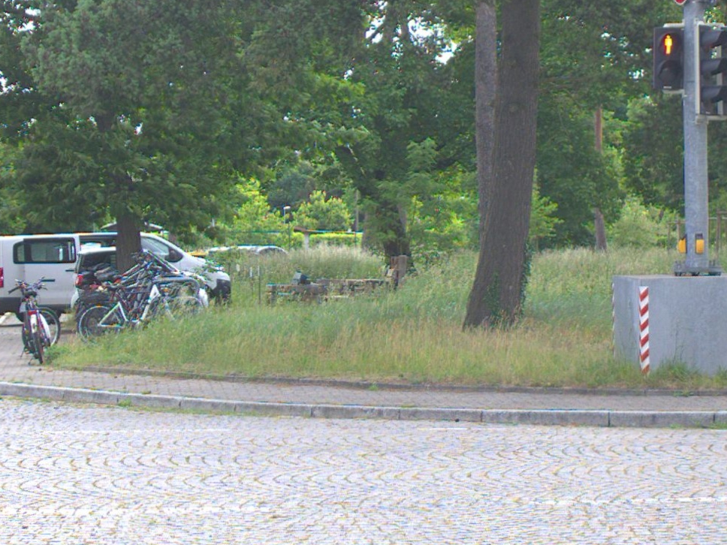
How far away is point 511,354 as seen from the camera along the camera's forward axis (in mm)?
26669

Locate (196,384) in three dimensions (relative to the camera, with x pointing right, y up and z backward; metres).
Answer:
(-1.74, -1.16, -26.75)

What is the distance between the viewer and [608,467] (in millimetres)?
16768

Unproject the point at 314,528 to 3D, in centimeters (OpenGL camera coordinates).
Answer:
(-26, -135, -1372)

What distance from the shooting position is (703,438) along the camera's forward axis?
19660 millimetres

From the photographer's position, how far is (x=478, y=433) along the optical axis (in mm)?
20068

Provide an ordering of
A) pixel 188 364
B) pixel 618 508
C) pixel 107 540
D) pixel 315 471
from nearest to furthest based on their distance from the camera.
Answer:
pixel 107 540 < pixel 618 508 < pixel 315 471 < pixel 188 364

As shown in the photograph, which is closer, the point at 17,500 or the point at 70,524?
the point at 70,524

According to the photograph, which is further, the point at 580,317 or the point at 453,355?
the point at 580,317

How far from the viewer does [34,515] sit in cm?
1419

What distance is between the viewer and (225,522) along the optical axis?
45.5ft

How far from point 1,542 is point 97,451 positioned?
5.42m

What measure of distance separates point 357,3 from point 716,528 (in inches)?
781

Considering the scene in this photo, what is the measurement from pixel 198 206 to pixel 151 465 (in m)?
27.3

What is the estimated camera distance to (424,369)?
85.3 ft

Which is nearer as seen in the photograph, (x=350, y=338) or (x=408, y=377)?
(x=408, y=377)

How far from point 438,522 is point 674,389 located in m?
10.4

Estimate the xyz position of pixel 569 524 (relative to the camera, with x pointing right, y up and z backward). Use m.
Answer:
(1.09, -1.33, -13.69)

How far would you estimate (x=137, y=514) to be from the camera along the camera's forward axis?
46.9 ft

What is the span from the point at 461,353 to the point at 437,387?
1.93 metres

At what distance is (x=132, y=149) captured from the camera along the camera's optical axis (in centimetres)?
4368

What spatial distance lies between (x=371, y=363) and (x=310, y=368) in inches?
27.7

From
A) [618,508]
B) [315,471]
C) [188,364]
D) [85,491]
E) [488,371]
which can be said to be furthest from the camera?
[188,364]
